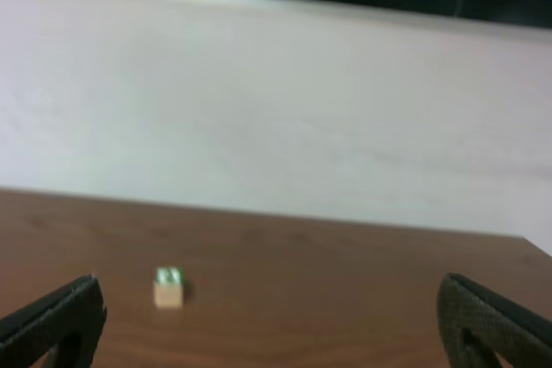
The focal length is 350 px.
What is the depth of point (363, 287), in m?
0.474
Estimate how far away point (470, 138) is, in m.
0.630
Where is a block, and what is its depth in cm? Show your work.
Location: (167, 284)
Endpoints: (168, 267), (168, 308)
Apparent span = 308 - 267 = 41 px
Actual span ~ 4.5 cm
Distance = focal length * actual span / apparent span = 350 * 4.5 / 41 = 38.4 cm
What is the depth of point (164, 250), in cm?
50.6
